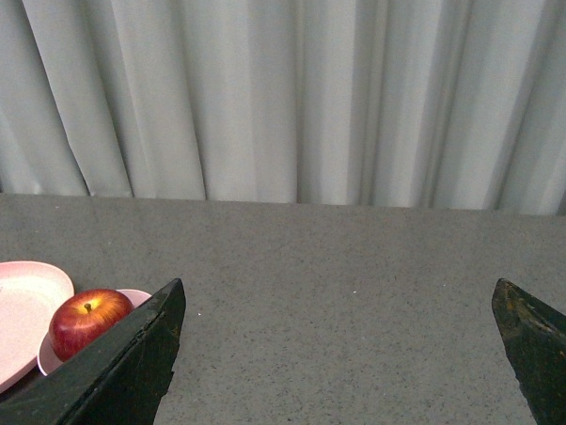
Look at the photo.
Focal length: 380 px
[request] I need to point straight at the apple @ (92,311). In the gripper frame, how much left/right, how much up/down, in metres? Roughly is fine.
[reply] left 0.21 metres; down 0.20 metres
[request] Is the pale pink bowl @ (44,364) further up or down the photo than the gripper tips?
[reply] down
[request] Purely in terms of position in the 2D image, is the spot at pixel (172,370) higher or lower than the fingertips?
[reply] lower
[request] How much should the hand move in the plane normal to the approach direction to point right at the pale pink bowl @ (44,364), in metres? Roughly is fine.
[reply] left 0.27 metres; down 0.26 metres
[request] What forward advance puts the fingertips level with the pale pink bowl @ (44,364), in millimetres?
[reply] 164 millimetres
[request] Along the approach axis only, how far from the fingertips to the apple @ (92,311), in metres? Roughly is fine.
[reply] 0.19 metres
